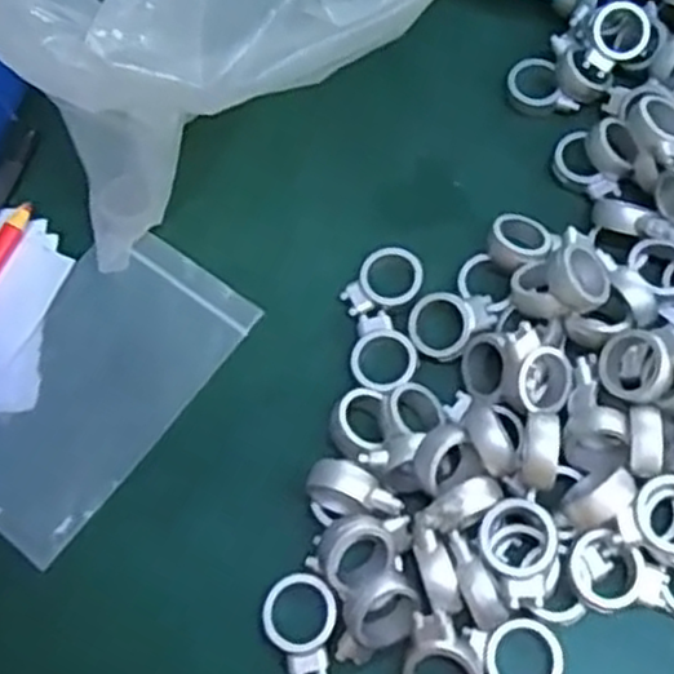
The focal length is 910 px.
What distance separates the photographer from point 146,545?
354 mm

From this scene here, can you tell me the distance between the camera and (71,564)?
13.91 inches

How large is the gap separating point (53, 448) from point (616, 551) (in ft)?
0.706

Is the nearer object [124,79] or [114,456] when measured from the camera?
[124,79]

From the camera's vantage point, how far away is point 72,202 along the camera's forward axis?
16.02 inches

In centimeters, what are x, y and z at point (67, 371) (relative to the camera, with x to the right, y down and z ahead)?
(-10.8, 1.3, 38.1)

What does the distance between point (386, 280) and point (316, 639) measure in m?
0.136

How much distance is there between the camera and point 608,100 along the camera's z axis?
0.391 m

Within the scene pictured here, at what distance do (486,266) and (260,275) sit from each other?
9.6cm

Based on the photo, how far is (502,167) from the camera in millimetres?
393

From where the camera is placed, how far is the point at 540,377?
34.6 centimetres

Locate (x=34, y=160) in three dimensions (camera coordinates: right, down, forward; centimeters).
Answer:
(-13.8, -8.1, 42.0)

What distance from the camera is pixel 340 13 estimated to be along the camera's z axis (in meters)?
0.296

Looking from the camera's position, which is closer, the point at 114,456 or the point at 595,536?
the point at 595,536

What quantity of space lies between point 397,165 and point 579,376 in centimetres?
13.5

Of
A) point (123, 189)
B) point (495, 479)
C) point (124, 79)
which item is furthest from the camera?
point (123, 189)

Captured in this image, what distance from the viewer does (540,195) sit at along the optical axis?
380 mm

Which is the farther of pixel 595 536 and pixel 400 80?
pixel 400 80

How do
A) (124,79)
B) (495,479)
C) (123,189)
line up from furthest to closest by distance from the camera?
(123,189) > (495,479) > (124,79)

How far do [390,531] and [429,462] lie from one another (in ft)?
0.090

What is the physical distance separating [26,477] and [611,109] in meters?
0.285

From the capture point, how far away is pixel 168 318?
385mm

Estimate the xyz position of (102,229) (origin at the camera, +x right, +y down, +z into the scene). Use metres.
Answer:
(-0.100, -0.047, 0.396)
